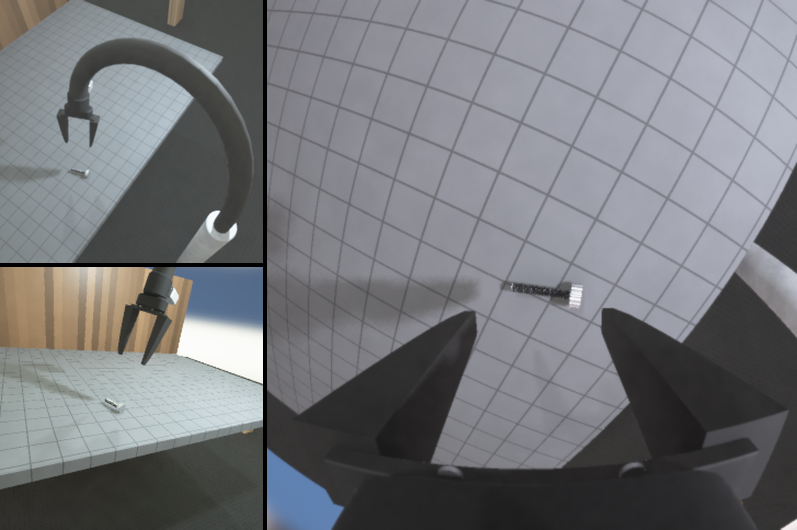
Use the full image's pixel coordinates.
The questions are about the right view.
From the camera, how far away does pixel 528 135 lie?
255 mm

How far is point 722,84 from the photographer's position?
21.1cm

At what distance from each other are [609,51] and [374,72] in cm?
21.8

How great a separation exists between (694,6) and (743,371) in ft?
5.274

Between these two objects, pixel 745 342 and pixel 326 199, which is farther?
pixel 745 342

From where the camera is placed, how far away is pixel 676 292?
291mm

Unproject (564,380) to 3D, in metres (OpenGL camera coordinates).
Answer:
(0.037, -0.133, -0.350)

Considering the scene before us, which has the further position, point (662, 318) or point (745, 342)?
point (745, 342)

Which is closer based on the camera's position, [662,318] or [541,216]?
[541,216]

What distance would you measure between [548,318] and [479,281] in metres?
0.079

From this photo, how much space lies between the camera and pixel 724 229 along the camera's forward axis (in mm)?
261

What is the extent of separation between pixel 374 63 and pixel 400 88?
0.144 feet

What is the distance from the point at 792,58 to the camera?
0.184 meters

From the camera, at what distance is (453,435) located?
42.3cm

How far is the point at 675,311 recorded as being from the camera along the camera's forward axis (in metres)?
0.299

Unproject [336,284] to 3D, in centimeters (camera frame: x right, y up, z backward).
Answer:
(-24.3, -2.4, -34.4)

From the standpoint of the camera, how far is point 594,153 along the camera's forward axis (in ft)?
0.833

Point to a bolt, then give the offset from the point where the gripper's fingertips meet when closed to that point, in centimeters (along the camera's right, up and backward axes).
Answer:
(569,295), offset (3.1, 0.3, -11.6)
